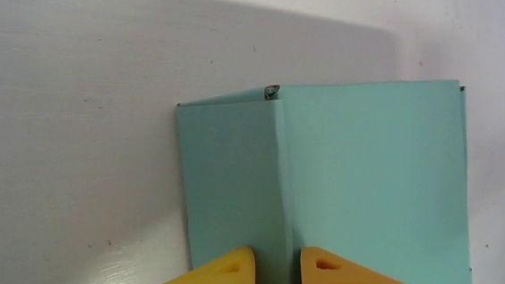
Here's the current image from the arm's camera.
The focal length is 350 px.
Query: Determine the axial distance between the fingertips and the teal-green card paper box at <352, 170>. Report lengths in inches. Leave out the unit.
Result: 1
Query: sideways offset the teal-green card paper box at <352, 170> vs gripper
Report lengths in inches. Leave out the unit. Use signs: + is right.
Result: 1
